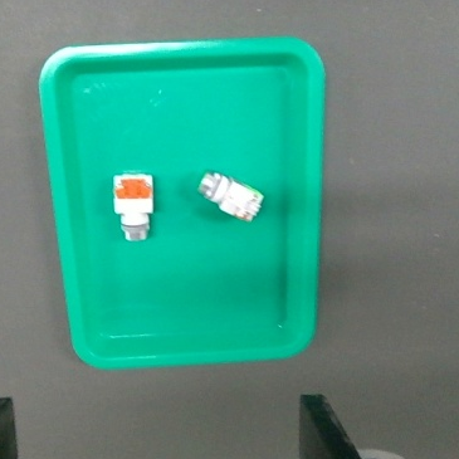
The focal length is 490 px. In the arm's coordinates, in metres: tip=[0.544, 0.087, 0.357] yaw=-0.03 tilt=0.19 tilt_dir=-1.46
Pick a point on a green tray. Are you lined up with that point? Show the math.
Green tray: at (218, 288)
Going straight down, the gripper lands at: (170, 210)
Error right in the image ≈ 0.050 m
Error up in the image ≈ -0.091 m
Image right, in the arm's axes = (cos(yaw), sin(yaw)) = (cos(-0.03), sin(-0.03)) = (1.000, -0.030)
Image up, in the arm's axes = (-sin(yaw), cos(yaw)) = (0.030, 1.000)
Move = error right × image right + error up × image up = 0.050 × (1.000, -0.030) + (-0.091) × (0.030, 1.000) = (0.047, -0.092) m
Target = tip + move = (0.544, 0.087) + (0.047, -0.092) = (0.591, -0.005) m
Distance to move = √(0.047² + (-0.092)²) = 0.103 m
Lined up (within 0.02 m)? 0.103 ≥ 0.02, so no
